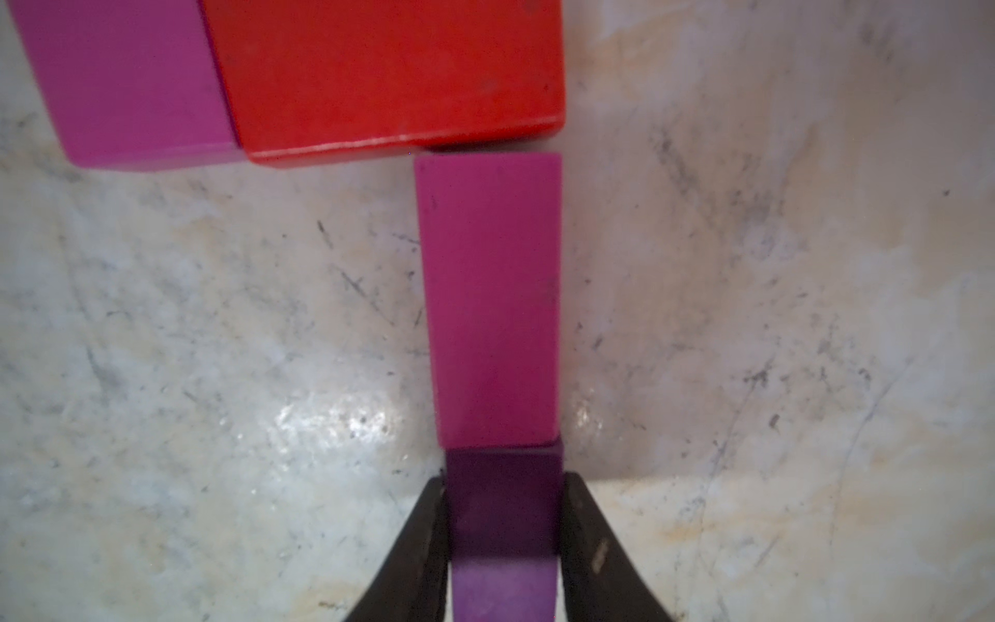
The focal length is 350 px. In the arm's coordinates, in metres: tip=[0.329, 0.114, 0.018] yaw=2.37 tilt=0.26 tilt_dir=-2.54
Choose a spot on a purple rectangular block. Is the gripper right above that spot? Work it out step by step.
Purple rectangular block: at (503, 517)
Going straight down, the gripper lands at: (500, 506)
Offset right in the image ≈ 0.001 m
Offset up in the image ≈ 0.002 m
Image right, in the arm's axes = (cos(yaw), sin(yaw)) = (cos(2.37), sin(2.37)) = (-0.717, 0.697)
Image up, in the arm's axes = (-sin(yaw), cos(yaw)) = (-0.697, -0.717)
Move = offset right · image right + offset up · image up = 0.001 · (-0.717, 0.697) + 0.002 · (-0.697, -0.717) = (-0.002, -0.001) m
New position = tip + move = (0.329, 0.114) + (-0.002, -0.001) = (0.327, 0.113) m
Length of the move = √((-0.002)² + (-0.001)²) = 0.002 m
Lined up (within 0.02 m)? 0.002 < 0.02, so yes
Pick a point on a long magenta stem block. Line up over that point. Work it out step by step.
Long magenta stem block: at (490, 301)
Going straight down, the gripper lands at: (500, 506)
Offset right in the image ≈ -0.003 m
Offset up in the image ≈ 0.054 m
Image right, in the arm's axes = (cos(yaw), sin(yaw)) = (cos(2.37), sin(2.37)) = (-0.717, 0.697)
Image up, in the arm's axes = (-sin(yaw), cos(yaw)) = (-0.697, -0.717)
Move = offset right · image right + offset up · image up = -0.003 · (-0.717, 0.697) + 0.054 · (-0.697, -0.717) = (-0.035, -0.041) m
New position = tip + move = (0.329, 0.114) + (-0.035, -0.041) = (0.294, 0.073) m
Length of the move = √((-0.035)² + (-0.041)²) = 0.054 m
Lined up already (within 0.02 m)? 0.054 ≥ 0.02, so no
